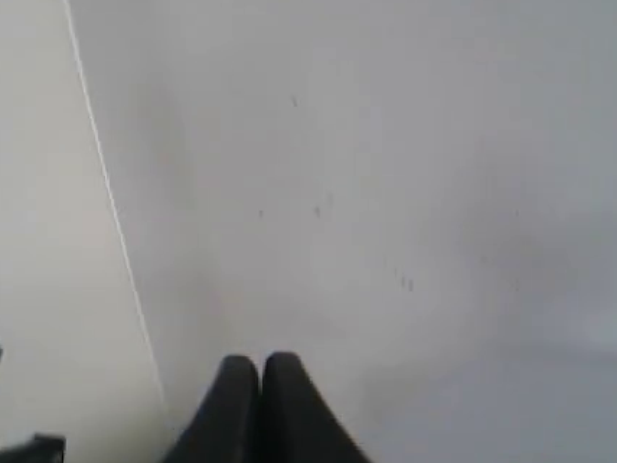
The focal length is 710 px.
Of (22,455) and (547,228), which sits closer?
(22,455)

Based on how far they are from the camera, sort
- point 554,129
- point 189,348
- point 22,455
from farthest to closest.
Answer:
point 189,348 → point 554,129 → point 22,455

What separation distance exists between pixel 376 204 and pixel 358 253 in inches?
2.55

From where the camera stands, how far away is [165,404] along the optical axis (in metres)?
1.124

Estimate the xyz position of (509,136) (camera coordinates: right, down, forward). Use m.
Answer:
(0.178, -0.085, 0.645)

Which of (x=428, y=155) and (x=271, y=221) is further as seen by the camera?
(x=271, y=221)

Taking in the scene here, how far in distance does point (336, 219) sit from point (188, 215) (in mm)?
264

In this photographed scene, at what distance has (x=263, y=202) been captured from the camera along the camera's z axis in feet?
2.857

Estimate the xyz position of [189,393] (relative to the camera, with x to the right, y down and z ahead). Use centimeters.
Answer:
(-18.1, 24.5, 107.8)

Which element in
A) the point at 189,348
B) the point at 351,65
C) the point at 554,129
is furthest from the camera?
the point at 189,348

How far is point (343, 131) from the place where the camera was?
763 mm

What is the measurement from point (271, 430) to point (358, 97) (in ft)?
2.198

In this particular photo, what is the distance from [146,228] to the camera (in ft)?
3.439

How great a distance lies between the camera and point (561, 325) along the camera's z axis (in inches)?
25.90

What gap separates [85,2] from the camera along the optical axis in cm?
101.6

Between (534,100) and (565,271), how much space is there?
5.99 inches

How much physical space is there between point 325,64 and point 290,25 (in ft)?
0.209

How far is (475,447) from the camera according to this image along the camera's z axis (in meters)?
0.511

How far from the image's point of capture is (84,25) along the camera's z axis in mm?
1029

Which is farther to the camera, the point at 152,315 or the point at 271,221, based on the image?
the point at 152,315

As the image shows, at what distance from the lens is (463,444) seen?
0.520 meters

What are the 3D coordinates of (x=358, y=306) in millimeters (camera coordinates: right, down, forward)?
(56, 85, 809)

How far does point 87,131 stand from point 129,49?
152 millimetres
